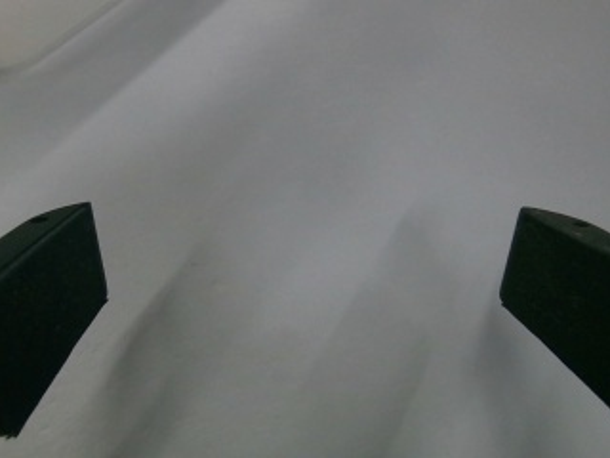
By my estimate, the point at [46, 302] is 67 mm from the camera.
The point at [60, 432] lies at a distance from the point at [330, 416] of about 69 mm.
The point at [71, 430] appears at a camera distance of 100 mm.
